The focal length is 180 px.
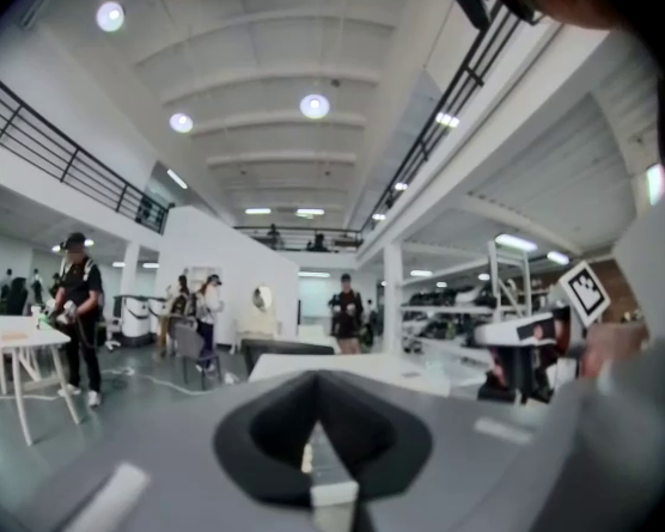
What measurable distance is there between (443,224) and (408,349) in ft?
8.159

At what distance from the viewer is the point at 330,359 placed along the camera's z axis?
468 millimetres

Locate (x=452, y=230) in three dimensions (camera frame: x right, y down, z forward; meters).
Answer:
(2.211, -0.684, 3.034)

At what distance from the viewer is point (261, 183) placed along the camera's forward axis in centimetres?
606.5

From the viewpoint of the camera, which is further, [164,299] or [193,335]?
[164,299]

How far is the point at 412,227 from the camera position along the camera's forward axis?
2720 mm

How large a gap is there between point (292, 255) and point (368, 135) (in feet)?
12.913

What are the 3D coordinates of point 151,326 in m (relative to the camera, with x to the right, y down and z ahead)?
(-3.769, 1.214, 2.554)

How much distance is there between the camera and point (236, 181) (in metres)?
5.789

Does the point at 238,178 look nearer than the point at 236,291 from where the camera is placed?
No

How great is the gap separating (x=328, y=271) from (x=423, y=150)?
3864mm

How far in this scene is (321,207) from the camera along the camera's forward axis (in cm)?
673.9

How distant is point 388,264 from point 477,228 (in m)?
1.803

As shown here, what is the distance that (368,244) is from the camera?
4.402 meters

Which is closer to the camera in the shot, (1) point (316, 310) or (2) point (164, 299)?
(2) point (164, 299)

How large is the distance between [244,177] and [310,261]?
3.993 metres

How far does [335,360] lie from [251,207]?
746.4 centimetres

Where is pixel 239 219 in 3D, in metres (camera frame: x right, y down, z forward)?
(-3.683, -1.943, 6.618)

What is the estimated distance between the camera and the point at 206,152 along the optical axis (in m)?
4.444

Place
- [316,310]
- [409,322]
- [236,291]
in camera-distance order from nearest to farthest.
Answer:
[409,322]
[236,291]
[316,310]

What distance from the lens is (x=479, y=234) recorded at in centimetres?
305.7

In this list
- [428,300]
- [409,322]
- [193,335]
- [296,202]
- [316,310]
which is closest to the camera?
[193,335]

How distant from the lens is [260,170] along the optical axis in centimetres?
547.6
